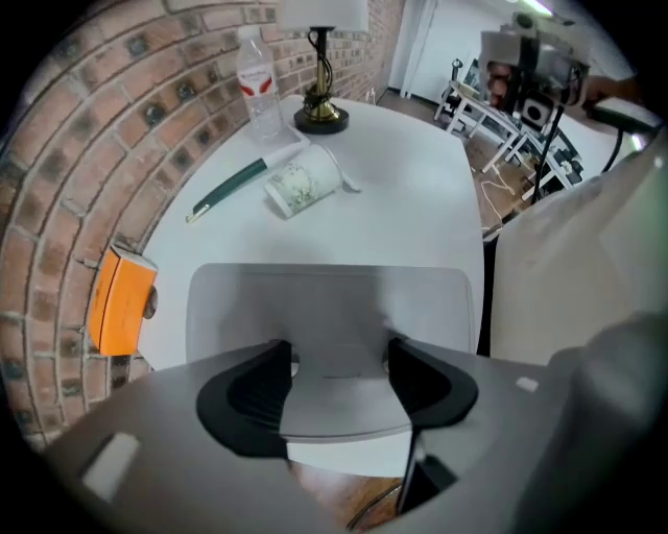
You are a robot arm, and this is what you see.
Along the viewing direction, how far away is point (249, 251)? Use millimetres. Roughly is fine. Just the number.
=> 176
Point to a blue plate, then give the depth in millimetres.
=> can't see any blue plate
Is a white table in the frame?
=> yes
